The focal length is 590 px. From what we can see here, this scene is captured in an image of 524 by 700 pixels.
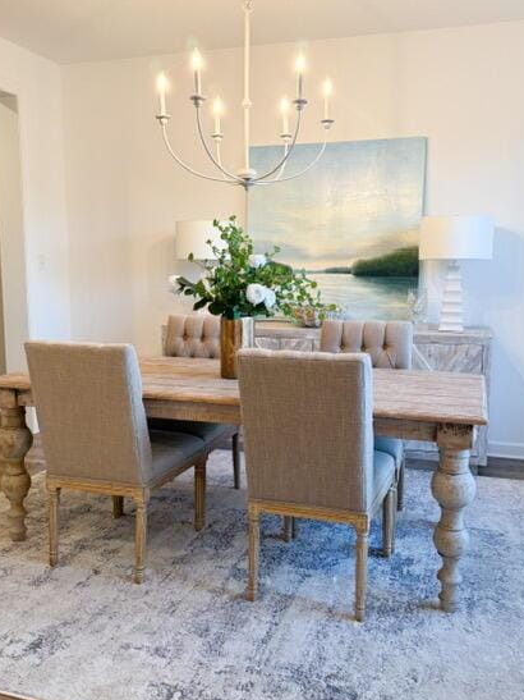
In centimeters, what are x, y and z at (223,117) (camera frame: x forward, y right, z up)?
(440, -29, 175)

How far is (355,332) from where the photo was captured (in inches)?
122

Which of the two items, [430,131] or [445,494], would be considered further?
[430,131]

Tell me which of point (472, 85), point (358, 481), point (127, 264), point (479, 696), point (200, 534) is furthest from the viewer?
point (127, 264)

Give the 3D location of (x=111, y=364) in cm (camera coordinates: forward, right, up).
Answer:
(222, -56, -5)

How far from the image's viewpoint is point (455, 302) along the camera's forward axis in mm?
3698

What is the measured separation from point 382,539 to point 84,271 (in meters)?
3.40

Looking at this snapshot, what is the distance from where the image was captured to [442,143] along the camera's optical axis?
394 centimetres

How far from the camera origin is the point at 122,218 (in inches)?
188

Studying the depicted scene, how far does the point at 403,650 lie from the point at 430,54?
3614 millimetres

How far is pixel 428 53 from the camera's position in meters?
3.89

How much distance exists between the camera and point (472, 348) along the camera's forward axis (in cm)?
357

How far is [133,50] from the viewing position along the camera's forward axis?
4.40 metres

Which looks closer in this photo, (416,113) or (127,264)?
(416,113)

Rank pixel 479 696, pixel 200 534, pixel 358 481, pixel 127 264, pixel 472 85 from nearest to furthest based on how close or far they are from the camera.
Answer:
pixel 479 696 → pixel 358 481 → pixel 200 534 → pixel 472 85 → pixel 127 264

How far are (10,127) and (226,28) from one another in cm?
181

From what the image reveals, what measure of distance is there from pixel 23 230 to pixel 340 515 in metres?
3.53

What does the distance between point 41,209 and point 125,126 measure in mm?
941

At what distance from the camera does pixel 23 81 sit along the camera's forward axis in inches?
174

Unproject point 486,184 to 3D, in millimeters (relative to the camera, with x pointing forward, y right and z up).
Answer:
(3883, 1502, 1104)

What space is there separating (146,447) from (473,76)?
3232 millimetres

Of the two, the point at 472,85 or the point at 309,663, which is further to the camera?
the point at 472,85

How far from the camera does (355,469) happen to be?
2037 millimetres
